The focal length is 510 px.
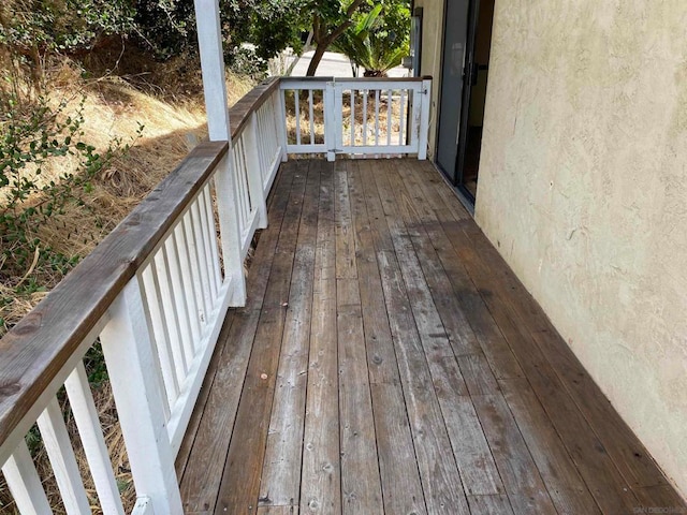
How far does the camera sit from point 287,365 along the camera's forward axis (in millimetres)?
2277

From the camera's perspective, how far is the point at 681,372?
157 cm

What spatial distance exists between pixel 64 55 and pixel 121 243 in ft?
14.7

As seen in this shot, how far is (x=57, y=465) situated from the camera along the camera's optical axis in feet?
3.52

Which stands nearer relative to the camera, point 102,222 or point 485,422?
point 485,422

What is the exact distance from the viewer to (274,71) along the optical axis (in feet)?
33.0

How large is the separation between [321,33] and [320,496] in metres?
8.78

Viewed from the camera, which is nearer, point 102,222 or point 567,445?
point 567,445

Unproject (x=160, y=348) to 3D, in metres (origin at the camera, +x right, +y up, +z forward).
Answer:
(-0.64, -0.32, 1.79)

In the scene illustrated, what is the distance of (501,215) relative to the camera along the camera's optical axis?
3238mm

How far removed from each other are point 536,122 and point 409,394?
1.57 metres

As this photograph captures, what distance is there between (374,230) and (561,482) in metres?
2.33

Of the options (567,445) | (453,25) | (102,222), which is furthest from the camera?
(453,25)

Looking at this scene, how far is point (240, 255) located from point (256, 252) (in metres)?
0.71

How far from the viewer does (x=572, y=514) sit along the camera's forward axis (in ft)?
5.11

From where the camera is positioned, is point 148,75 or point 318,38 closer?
point 148,75

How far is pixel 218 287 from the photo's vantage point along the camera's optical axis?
2594 mm

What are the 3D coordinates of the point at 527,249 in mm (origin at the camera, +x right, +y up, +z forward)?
(1010, 44, 2824)

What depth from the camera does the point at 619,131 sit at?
1.88 meters

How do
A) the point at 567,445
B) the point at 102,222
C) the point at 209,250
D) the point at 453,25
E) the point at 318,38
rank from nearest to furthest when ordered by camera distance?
1. the point at 567,445
2. the point at 209,250
3. the point at 102,222
4. the point at 453,25
5. the point at 318,38

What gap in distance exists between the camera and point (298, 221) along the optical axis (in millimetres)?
3949

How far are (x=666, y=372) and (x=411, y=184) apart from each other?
11.0 feet

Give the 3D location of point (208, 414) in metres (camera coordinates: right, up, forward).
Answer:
(-0.52, -0.61, 1.99)
